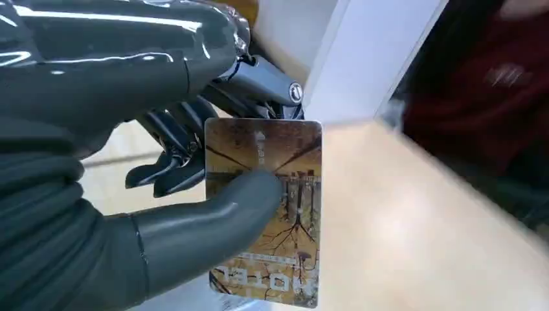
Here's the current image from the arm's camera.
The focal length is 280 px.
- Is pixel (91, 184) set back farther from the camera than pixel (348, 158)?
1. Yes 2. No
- 2
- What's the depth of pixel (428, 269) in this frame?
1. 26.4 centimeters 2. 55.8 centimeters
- 1
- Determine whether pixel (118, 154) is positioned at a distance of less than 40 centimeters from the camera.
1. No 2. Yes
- 2
